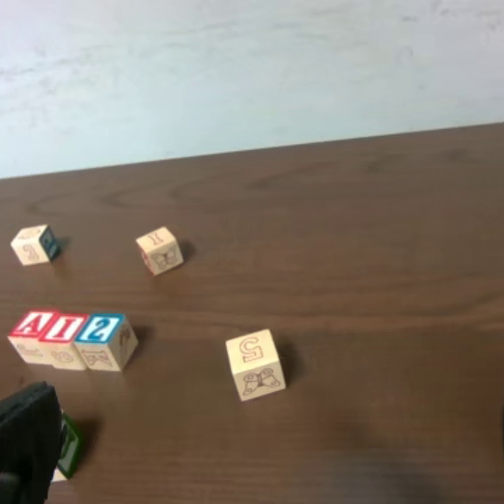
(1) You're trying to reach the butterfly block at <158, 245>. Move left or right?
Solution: Left
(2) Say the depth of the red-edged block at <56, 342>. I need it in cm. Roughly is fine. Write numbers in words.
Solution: Thirty-three centimetres
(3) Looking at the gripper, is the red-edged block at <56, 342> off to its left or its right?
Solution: Left
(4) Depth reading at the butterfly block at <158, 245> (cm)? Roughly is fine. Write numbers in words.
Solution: Forty-one centimetres
